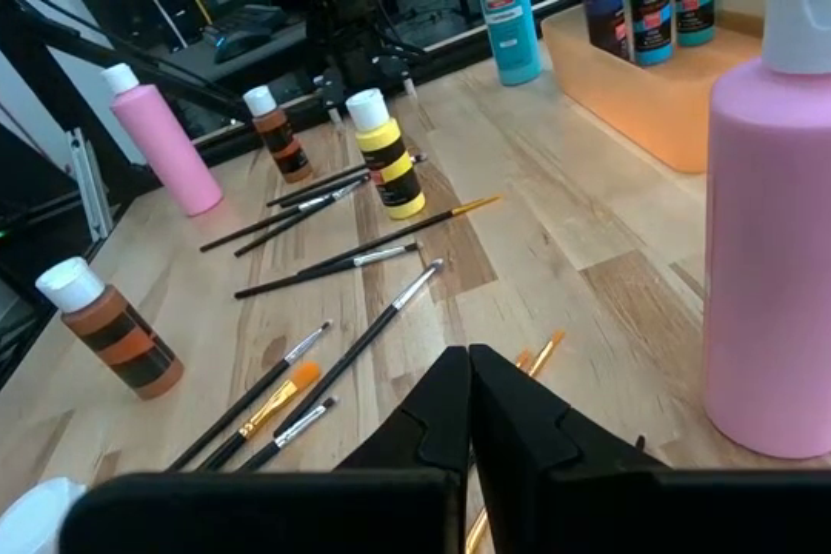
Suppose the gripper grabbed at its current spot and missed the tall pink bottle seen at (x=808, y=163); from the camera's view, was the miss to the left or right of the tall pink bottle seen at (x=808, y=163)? Left.
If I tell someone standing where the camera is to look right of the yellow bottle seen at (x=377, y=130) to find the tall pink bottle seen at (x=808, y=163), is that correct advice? Yes.
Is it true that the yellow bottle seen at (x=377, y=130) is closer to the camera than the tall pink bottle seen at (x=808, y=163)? No.
